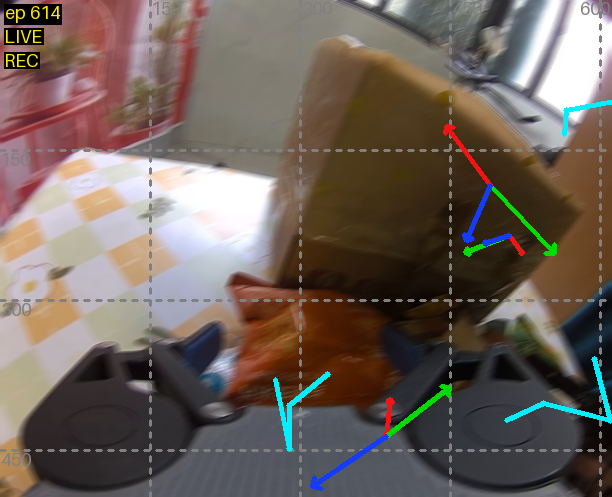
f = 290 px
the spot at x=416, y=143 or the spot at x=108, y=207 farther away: the spot at x=108, y=207
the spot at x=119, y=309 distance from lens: 17 cm
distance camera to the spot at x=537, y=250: 20 cm
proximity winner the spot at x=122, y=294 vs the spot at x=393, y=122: the spot at x=393, y=122
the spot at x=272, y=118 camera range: 128 cm
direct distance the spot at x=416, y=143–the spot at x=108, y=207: 28 cm
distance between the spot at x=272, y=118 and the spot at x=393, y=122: 132 cm
